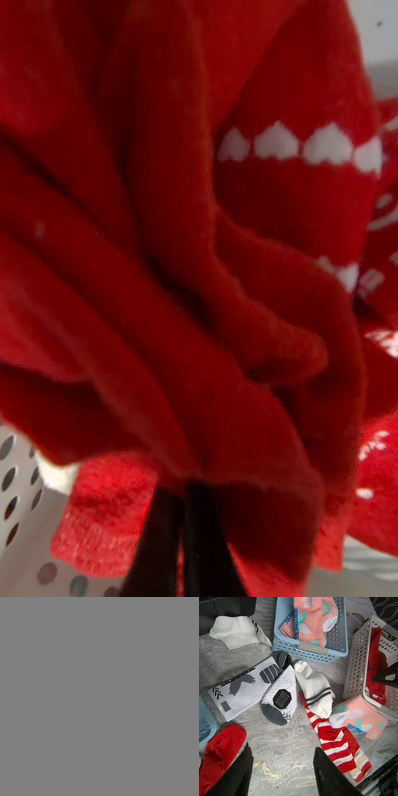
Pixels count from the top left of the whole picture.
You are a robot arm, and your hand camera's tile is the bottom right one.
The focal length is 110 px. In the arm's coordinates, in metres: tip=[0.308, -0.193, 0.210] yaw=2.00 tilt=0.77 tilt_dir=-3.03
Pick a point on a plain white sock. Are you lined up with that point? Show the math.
Plain white sock: at (236, 631)
Where the gripper would land if lowered vertically: (260, 733)
Error right in the picture ≈ -0.078 m
Error up in the picture ≈ 0.251 m
Picture right, in the arm's axes = (cos(yaw), sin(yaw)) = (cos(2.00), sin(2.00)) = (-0.416, 0.909)
Picture up, in the arm's axes = (-sin(yaw), cos(yaw)) = (-0.909, -0.416)
Move = error right · picture right + error up · picture up = -0.078 · (-0.416, 0.909) + 0.251 · (-0.909, -0.416) = (-0.196, -0.175) m
Goal = tip + move = (0.308, -0.193) + (-0.196, -0.175) = (0.112, -0.368) m
Length of the move = √((-0.196)² + (-0.175)²) = 0.263 m
Lined up (within 0.02 m)? 0.263 ≥ 0.02, so no
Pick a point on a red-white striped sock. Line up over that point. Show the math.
Red-white striped sock: at (335, 745)
Where the gripper would land if lowered vertically: (260, 733)
Error right in the picture ≈ 0.209 m
Error up in the picture ≈ -0.034 m
Picture right, in the arm's axes = (cos(yaw), sin(yaw)) = (cos(2.00), sin(2.00)) = (-0.416, 0.909)
Picture up, in the arm's axes = (-sin(yaw), cos(yaw)) = (-0.909, -0.416)
Move = error right · picture right + error up · picture up = 0.209 · (-0.416, 0.909) + (-0.034) · (-0.909, -0.416) = (-0.056, 0.204) m
Goal = tip + move = (0.308, -0.193) + (-0.056, 0.204) = (0.252, 0.011) m
Length of the move = √((-0.056)² + 0.204²) = 0.212 m
Lined up before the move (within 0.02 m)? 0.212 ≥ 0.02, so no
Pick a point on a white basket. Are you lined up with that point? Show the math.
White basket: at (356, 666)
Where the gripper would land if lowered vertically: (260, 733)
Error right in the picture ≈ 0.289 m
Error up in the picture ≈ 0.189 m
Picture right, in the arm's axes = (cos(yaw), sin(yaw)) = (cos(2.00), sin(2.00)) = (-0.416, 0.909)
Picture up, in the arm's axes = (-sin(yaw), cos(yaw)) = (-0.909, -0.416)
Move = error right · picture right + error up · picture up = 0.289 · (-0.416, 0.909) + 0.189 · (-0.909, -0.416) = (-0.292, 0.184) m
Goal = tip + move = (0.308, -0.193) + (-0.292, 0.184) = (0.016, -0.009) m
Length of the move = √((-0.292)² + 0.184²) = 0.345 m
Lined up (within 0.02 m)? 0.345 ≥ 0.02, so no
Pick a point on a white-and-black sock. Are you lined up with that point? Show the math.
White-and-black sock: at (247, 689)
Where the gripper would land if lowered vertically: (260, 733)
Error right in the picture ≈ -0.038 m
Error up in the picture ≈ 0.102 m
Picture right, in the arm's axes = (cos(yaw), sin(yaw)) = (cos(2.00), sin(2.00)) = (-0.416, 0.909)
Picture up, in the arm's axes = (-sin(yaw), cos(yaw)) = (-0.909, -0.416)
Move = error right · picture right + error up · picture up = -0.038 · (-0.416, 0.909) + 0.102 · (-0.909, -0.416) = (-0.077, -0.077) m
Goal = tip + move = (0.308, -0.193) + (-0.077, -0.077) = (0.231, -0.270) m
Length of the move = √((-0.077)² + (-0.077)²) = 0.109 m
Lined up (within 0.02 m)? 0.109 ≥ 0.02, so no
